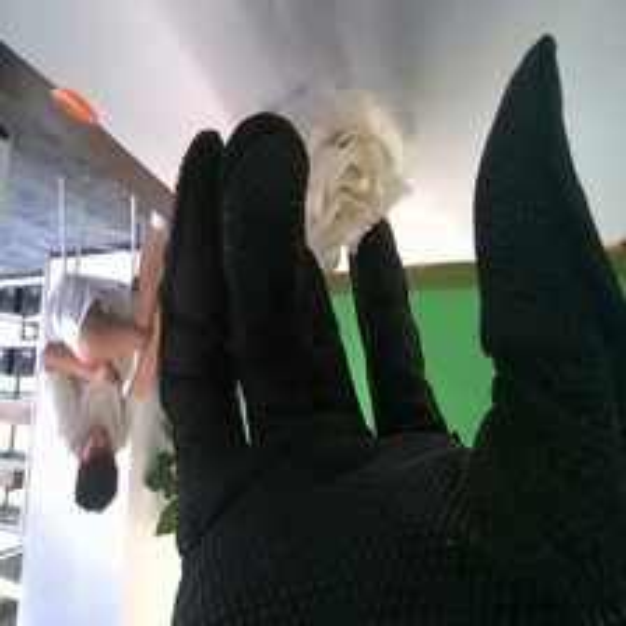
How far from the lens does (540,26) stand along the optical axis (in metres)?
0.11

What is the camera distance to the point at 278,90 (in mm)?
138

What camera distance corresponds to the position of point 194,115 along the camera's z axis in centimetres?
15.1

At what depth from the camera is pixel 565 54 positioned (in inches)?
4.83

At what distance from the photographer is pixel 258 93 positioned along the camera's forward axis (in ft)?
0.46

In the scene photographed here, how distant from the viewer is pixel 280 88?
0.14m

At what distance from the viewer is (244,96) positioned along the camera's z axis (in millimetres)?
141

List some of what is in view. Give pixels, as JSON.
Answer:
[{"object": "white flower", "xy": [356, 174]}]
